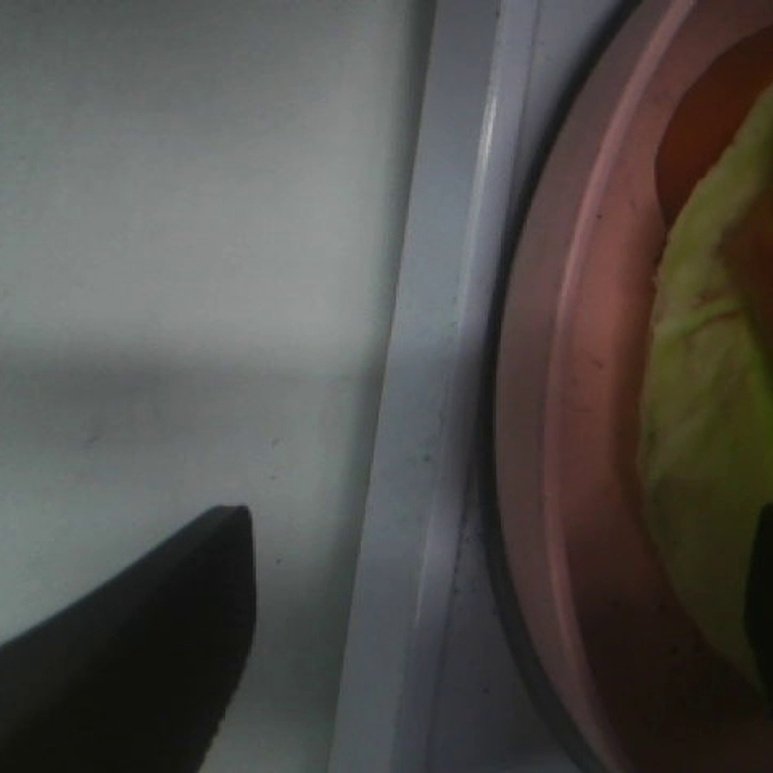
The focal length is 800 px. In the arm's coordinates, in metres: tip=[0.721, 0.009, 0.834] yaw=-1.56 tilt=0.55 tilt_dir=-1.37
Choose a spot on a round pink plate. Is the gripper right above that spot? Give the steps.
Round pink plate: pixel (654, 701)
Going straight down, the gripper lands at: (311, 406)
Error right in the picture ≈ 0.046 m
Error up in the picture ≈ -0.053 m
Picture right, in the arm's axes = (cos(yaw), sin(yaw)) = (cos(-1.56), sin(-1.56)) = (0.011, -1.000)
Picture up, in the arm's axes = (-sin(yaw), cos(yaw)) = (1.000, 0.011)
Move = error right × picture right + error up × picture up = 0.046 × (0.011, -1.000) + (-0.053) × (1.000, 0.011) = (-0.052, -0.047) m
Target = tip + move = (0.721, 0.009) + (-0.052, -0.047) = (0.669, -0.038) m
Distance to move = √((-0.052)² + (-0.047)²) = 0.070 m
Lined up (within 0.02 m)? 0.070 ≥ 0.02, so no
